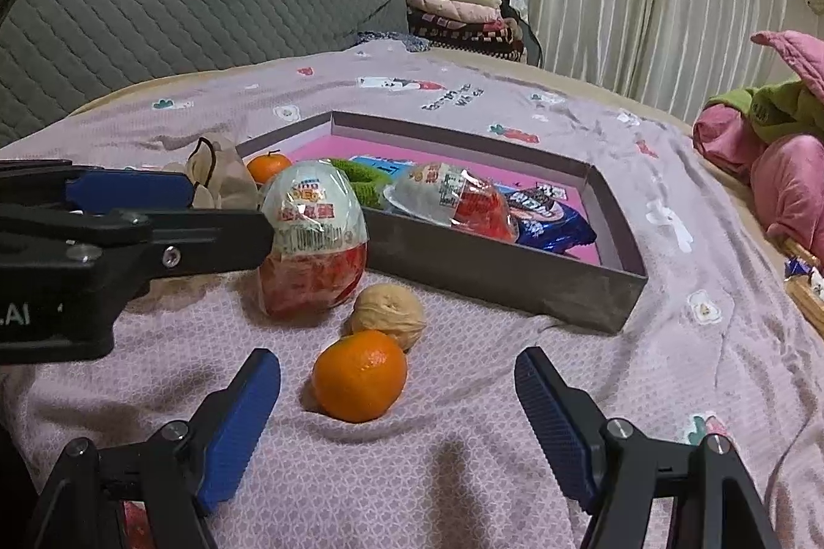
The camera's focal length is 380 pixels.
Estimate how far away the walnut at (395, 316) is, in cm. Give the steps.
Real size ≈ 3.4 cm
Endpoints: (353, 307), (426, 324)
Size in pixels = √((426 - 353)² + (324 - 307)²) = 75 px
Distance = focal length × real size / size in pixels = 380 × 3.4 / 75 = 17.2 cm
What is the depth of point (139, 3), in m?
0.520
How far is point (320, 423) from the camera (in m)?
0.132
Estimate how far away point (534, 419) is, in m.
0.095
